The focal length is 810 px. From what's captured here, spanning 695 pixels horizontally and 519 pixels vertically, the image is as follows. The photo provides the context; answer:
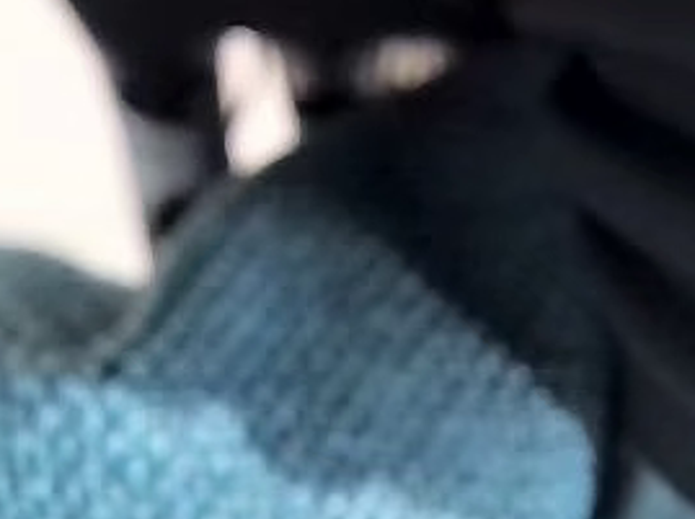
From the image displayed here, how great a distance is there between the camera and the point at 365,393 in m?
0.07

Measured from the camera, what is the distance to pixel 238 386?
68mm

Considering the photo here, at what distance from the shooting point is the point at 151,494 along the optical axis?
0.214 feet

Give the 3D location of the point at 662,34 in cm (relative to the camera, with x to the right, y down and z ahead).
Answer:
(2.3, -1.6, 6.0)

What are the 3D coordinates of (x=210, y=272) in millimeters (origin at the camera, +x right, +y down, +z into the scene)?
(-11, 1, 72)

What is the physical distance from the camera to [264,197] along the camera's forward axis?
0.07 m

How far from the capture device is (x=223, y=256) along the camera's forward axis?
72 millimetres

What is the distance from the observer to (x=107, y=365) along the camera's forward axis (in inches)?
2.69

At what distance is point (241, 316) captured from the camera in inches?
2.77

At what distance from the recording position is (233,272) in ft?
0.23

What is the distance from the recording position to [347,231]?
0.239ft
